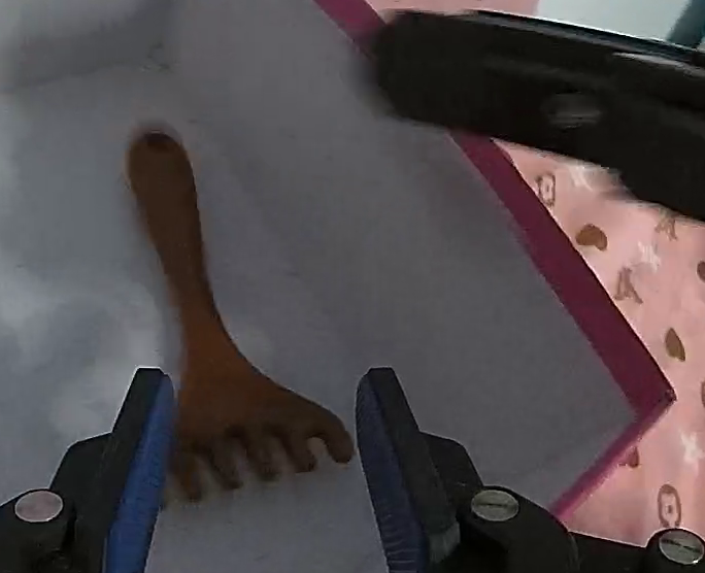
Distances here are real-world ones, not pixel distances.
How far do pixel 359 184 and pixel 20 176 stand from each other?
0.133 m

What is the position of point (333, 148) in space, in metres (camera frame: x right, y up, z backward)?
(-0.006, 0.047, -0.213)

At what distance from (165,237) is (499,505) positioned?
0.180m

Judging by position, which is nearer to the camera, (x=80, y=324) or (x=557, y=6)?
(x=80, y=324)

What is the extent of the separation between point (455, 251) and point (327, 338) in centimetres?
6.4

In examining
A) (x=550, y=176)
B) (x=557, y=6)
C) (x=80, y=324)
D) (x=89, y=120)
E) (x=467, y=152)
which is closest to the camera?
(x=467, y=152)

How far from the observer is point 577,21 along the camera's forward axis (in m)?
0.587

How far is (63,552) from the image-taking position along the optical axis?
0.069 meters

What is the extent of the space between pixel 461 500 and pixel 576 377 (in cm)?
9.4

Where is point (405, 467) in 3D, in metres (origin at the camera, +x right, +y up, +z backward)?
(0.008, -0.027, -0.091)

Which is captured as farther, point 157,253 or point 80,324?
point 157,253

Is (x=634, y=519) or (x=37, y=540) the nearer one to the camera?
(x=37, y=540)

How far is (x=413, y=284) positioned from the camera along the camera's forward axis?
0.673 feet

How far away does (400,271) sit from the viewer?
0.683ft

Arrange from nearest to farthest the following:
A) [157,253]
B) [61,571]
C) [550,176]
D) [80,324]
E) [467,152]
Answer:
[61,571] → [467,152] → [80,324] → [157,253] → [550,176]

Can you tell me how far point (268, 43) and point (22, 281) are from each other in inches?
4.95

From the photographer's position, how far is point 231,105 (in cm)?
25.1

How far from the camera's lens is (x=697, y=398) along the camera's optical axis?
0.970 feet

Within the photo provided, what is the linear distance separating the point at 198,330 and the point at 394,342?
6.8cm

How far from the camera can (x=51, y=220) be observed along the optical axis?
0.715ft

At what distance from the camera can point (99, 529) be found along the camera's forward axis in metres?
0.074

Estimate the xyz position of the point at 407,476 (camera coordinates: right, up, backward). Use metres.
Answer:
(0.008, -0.027, -0.089)

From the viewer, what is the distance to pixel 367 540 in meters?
0.195
